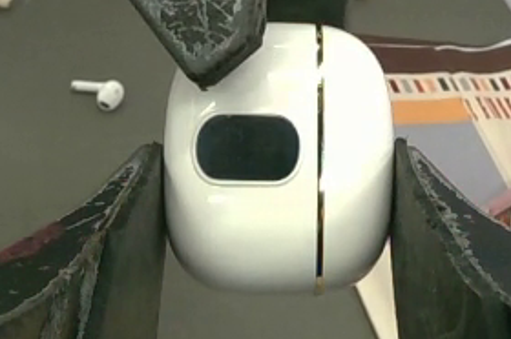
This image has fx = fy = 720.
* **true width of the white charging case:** 4 cm.
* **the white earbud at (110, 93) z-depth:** 45 cm.
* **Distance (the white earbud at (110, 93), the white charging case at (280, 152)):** 34 cm.
